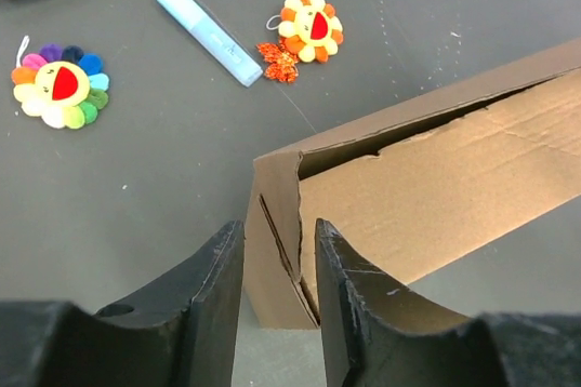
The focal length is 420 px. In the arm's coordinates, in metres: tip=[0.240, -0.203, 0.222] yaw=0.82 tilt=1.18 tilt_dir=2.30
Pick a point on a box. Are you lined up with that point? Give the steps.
Box: at (527, 122)
Spot straight below the gripper: (227, 275)
Error right in the picture ≈ 0.136 m
Error up in the picture ≈ 0.064 m
Picture right, in the arm's axes = (cos(yaw), sin(yaw)) = (cos(0.82), sin(0.82)) = (0.682, 0.731)
Picture up, in the arm's axes = (-sin(yaw), cos(yaw)) = (-0.731, 0.682)
Move = error right * picture right + error up * picture up = 0.136 * (0.682, 0.731) + 0.064 * (-0.731, 0.682) = (0.046, 0.143) m
Target = tip + move = (0.240, -0.203) + (0.046, 0.143) = (0.286, -0.060) m
Distance to move = sqrt(0.046^2 + 0.143^2) = 0.150 m
Lined up (within 0.02 m)? 0.150 >= 0.02, so no
